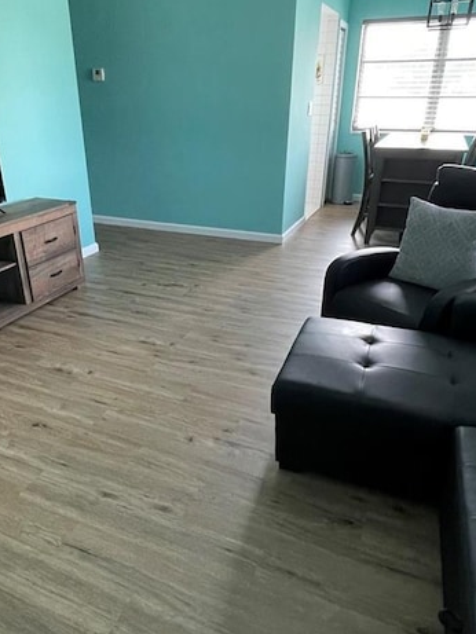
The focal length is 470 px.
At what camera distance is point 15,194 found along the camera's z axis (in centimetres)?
335

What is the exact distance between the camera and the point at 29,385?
237 cm

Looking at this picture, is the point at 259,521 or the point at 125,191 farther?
the point at 125,191

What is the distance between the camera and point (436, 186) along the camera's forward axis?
296 centimetres

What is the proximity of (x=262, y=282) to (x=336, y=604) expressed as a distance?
2609 mm

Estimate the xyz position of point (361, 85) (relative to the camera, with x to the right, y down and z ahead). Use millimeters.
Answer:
(1572, -3020, 6307)

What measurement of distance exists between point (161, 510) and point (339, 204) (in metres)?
5.47

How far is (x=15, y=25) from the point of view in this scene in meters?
3.10

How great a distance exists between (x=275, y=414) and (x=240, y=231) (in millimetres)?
3256

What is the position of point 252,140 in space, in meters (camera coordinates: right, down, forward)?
(0.11, -1.62, 4.36)

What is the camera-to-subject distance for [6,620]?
130cm

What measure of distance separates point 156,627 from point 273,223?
3804 millimetres

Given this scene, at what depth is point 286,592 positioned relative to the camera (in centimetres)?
142

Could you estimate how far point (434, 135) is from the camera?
5283mm

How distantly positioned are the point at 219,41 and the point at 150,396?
3.35 meters

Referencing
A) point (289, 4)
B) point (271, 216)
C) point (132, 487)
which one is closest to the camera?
point (132, 487)

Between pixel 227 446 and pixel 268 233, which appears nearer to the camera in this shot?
pixel 227 446

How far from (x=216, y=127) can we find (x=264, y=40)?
0.82 m

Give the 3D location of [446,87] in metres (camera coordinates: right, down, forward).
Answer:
(2.54, -2.84, 6.05)

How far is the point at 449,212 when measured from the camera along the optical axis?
2569 millimetres

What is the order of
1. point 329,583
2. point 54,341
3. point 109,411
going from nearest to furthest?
point 329,583 → point 109,411 → point 54,341

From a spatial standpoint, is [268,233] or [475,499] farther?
[268,233]

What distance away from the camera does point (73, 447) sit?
1952 mm
